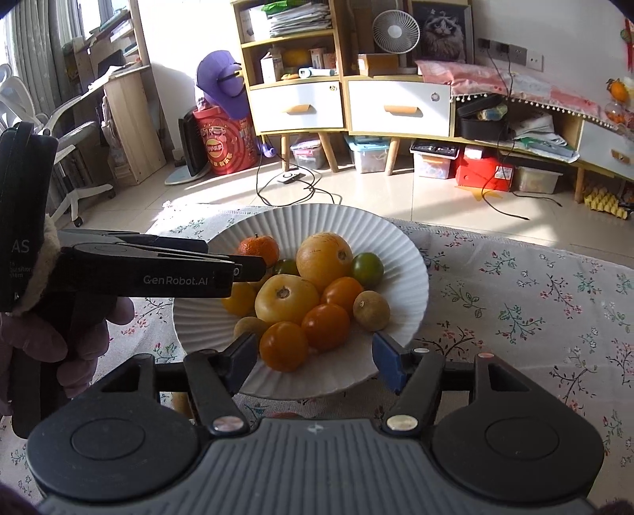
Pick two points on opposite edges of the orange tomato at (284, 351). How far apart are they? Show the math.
Real size ~ 3.2 cm
Edge pixels: (284, 321), (284, 372)
Size in the image = 372 - 321 = 51 px
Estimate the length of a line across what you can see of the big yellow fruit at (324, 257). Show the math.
Real size ~ 4.6 cm
Edge pixels: (299, 274), (347, 243)
Size in the image = sqrt((347 - 299)**2 + (274 - 243)**2) = 57 px
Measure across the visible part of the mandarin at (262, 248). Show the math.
Real size ~ 3.6 cm
Edge pixels: (244, 239), (279, 257)
Size in the image = sqrt((279 - 244)**2 + (257 - 239)**2) = 39 px
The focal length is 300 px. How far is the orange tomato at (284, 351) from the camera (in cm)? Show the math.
Distance from the camera = focal length * real size / size in the image = 300 * 3.2 / 51 = 18.8 cm
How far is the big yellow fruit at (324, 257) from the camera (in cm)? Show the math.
Distance from the camera = focal length * real size / size in the image = 300 * 4.6 / 57 = 24.2 cm
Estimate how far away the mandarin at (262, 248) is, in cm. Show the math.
Distance from the camera = focal length * real size / size in the image = 300 * 3.6 / 39 = 27.7 cm
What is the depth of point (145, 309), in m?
0.270
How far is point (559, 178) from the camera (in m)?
0.915
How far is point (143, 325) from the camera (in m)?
0.253
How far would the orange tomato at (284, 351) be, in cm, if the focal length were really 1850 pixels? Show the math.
Distance from the camera = focal length * real size / size in the image = 1850 * 3.2 / 51 = 116.1 cm
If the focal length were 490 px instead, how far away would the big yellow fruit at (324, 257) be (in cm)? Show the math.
Distance from the camera = focal length * real size / size in the image = 490 * 4.6 / 57 = 39.5 cm
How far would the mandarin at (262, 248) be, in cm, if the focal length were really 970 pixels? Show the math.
Distance from the camera = focal length * real size / size in the image = 970 * 3.6 / 39 = 89.5 cm
